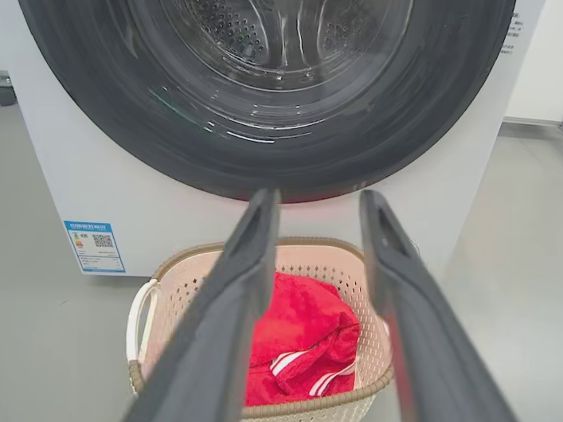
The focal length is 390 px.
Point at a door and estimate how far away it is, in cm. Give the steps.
Position in the image: (452, 16)
Opposite edges: (30, 29), (506, 29)
Apparent span = 506 − 30 = 476 px
True span ≈ 44.0 cm
Distance from the camera = focal length × true span ÷ apparent span = 390 × 44.0 ÷ 476 = 36.1 cm
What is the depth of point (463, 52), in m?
0.380
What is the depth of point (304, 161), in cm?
45.1
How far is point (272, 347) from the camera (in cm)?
43.8
